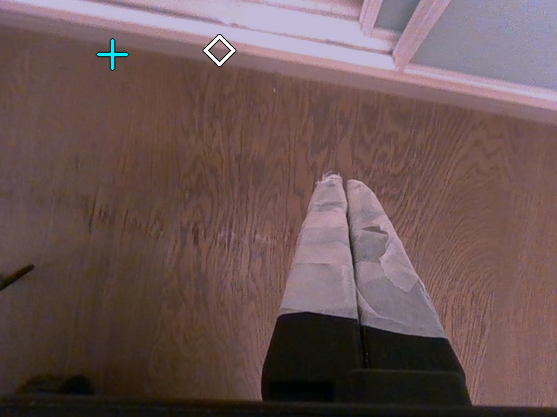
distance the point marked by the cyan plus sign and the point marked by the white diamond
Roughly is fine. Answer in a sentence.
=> The actual distance between the point marked by the cyan plus sign and the point marked by the white diamond is close to 18 cm.
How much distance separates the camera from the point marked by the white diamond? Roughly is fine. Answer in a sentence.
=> The distance between the lens and the point marked by the white diamond is 59 cm.
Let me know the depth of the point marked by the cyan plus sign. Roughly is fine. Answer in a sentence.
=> The point marked by the cyan plus sign appears at a camera distance of 63 cm.
